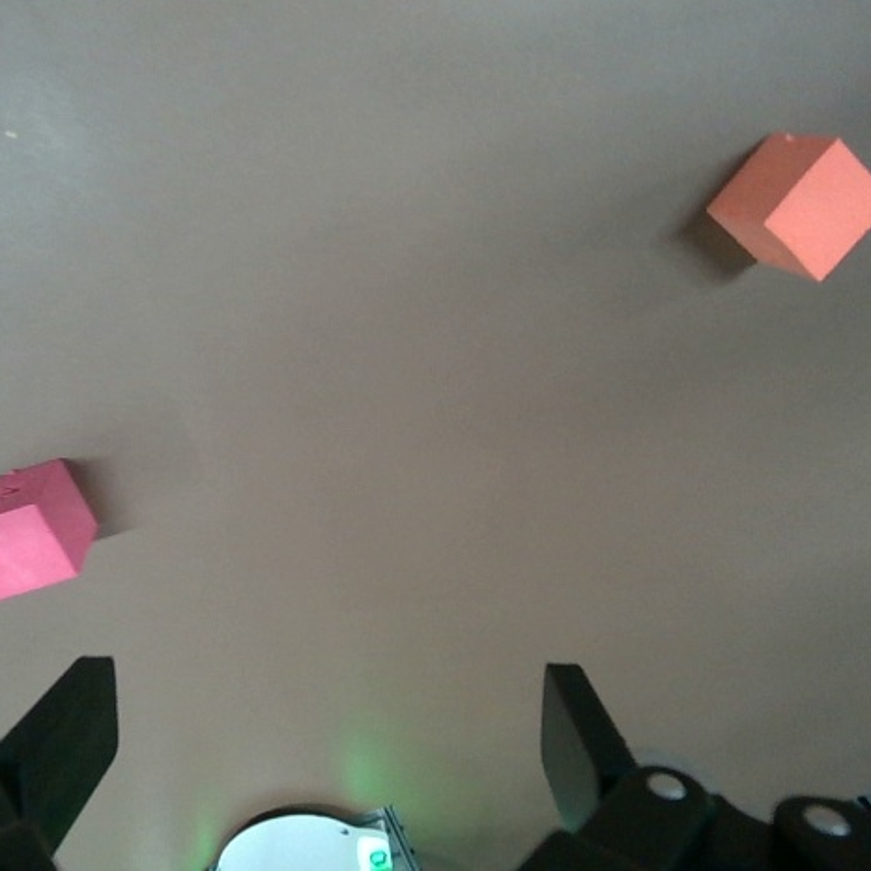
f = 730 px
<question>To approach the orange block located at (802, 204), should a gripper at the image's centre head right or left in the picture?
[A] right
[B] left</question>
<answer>A</answer>
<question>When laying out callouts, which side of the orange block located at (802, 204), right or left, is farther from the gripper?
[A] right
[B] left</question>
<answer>A</answer>
